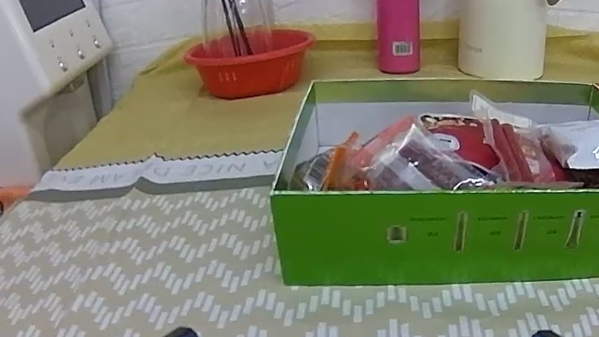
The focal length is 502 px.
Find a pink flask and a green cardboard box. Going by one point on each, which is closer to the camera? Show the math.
Pink flask: at (398, 8), depth ≈ 67.5 cm
Green cardboard box: at (488, 246), depth ≈ 30.0 cm
Comparison: 30.0 < 67.5
Answer: green cardboard box
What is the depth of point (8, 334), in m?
0.275
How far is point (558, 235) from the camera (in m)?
0.294
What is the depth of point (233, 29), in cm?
63.3
